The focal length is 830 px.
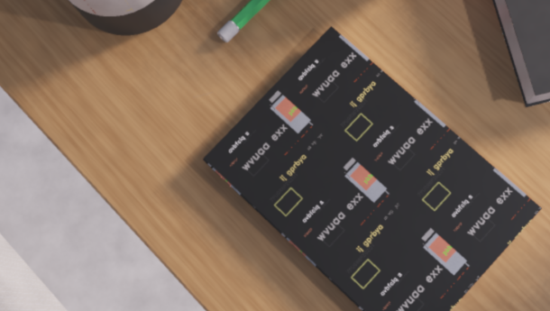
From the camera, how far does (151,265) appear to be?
128.8 cm

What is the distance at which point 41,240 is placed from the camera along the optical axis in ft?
4.301

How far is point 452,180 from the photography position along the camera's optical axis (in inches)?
21.78

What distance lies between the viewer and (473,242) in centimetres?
54.4

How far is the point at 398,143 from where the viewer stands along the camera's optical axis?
56.1cm

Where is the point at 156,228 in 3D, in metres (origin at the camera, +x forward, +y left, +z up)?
(0.580, 0.082, -0.050)

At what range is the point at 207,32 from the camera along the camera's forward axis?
605 millimetres

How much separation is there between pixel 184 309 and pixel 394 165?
0.778 metres

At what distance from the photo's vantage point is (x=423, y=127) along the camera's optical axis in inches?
22.12

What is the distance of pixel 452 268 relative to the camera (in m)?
0.542

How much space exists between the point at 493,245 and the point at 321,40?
18.2cm

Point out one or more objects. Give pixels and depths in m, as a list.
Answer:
- book [371, 188]: 0.557 m

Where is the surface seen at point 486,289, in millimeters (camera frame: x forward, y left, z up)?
(552, -141, -89)
